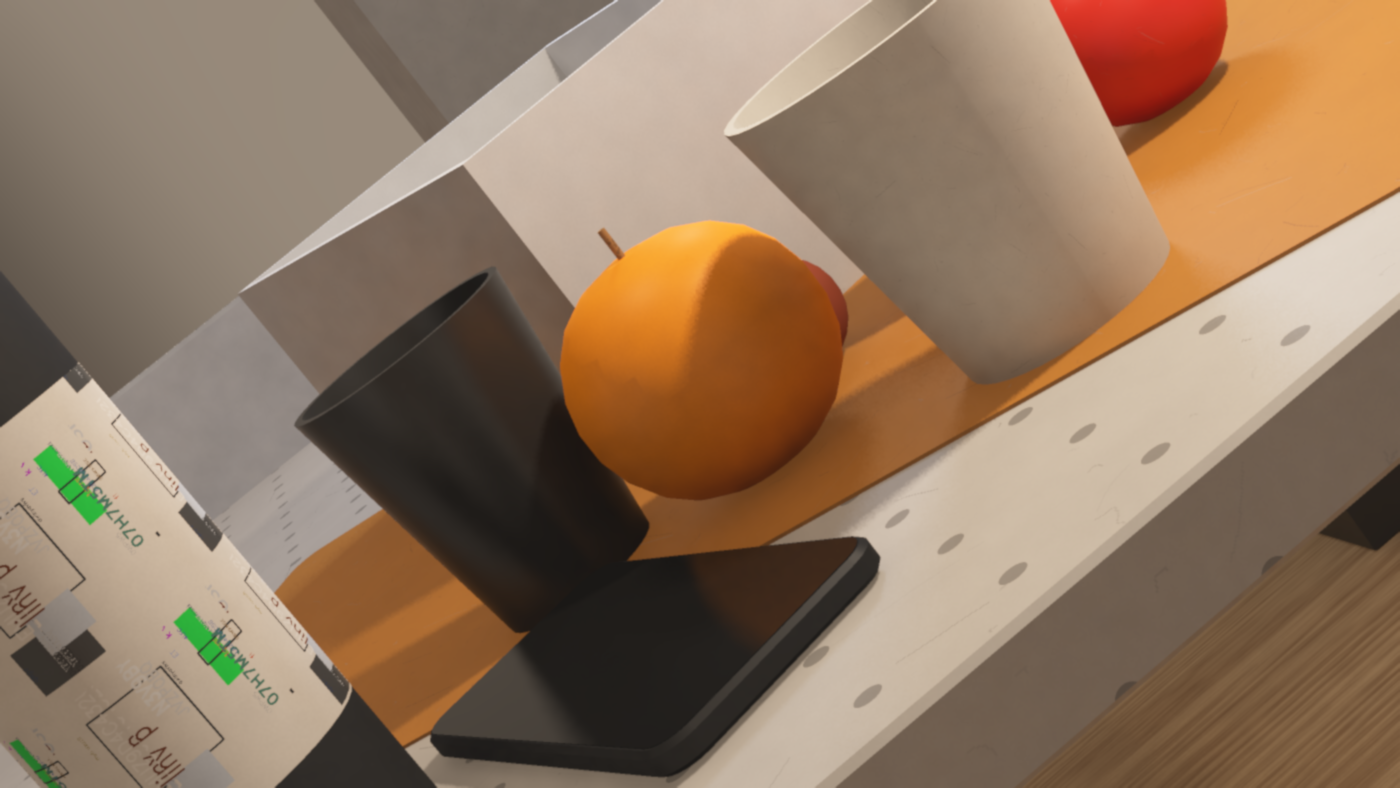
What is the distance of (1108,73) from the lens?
2.207 feet

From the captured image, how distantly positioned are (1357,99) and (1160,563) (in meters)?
0.192

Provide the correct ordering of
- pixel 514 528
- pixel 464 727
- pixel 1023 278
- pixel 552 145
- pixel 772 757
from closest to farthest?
pixel 772 757, pixel 1023 278, pixel 464 727, pixel 514 528, pixel 552 145

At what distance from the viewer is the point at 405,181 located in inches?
40.42

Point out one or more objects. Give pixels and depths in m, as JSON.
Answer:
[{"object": "phone", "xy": [655, 658], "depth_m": 0.540}]

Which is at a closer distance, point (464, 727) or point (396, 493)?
point (464, 727)

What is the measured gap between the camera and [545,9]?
3610 mm

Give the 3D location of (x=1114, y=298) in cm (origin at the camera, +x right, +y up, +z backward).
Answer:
(10.5, 2.4, -55.9)

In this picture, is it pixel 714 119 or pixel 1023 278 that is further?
pixel 714 119

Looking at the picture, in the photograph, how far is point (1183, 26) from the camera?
668 millimetres

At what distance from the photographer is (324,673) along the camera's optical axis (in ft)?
1.866

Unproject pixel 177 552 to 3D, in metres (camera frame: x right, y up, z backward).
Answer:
(-0.130, -0.039, -0.546)

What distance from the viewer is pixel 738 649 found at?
506 millimetres

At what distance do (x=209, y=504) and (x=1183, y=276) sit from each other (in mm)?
1930

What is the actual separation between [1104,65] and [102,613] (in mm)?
339

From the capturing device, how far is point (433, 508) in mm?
652

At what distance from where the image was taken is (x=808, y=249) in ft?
2.549

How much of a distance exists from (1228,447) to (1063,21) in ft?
0.850
